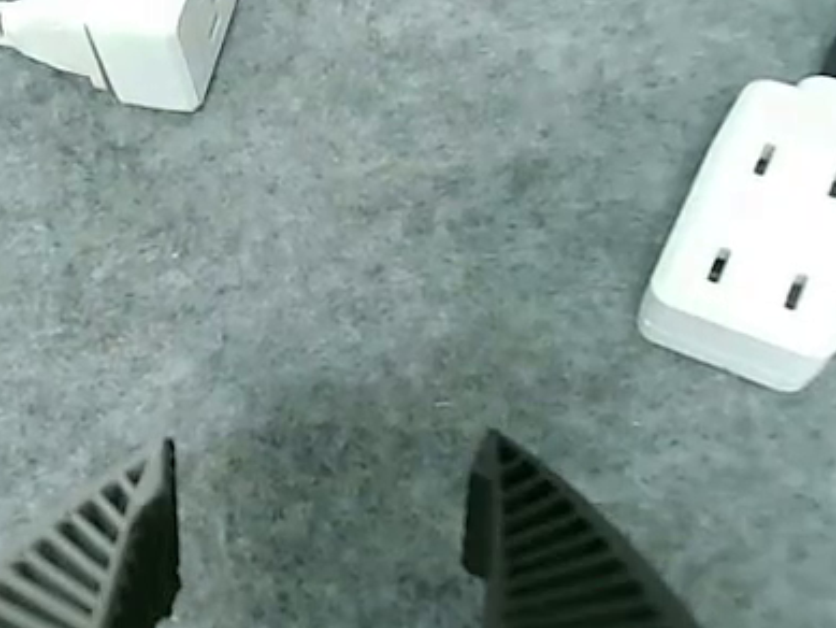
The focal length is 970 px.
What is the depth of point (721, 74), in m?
0.195
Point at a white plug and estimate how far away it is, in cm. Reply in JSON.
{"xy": [757, 287], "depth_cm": 15.7}
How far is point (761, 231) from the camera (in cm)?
16.0
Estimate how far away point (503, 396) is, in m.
0.179
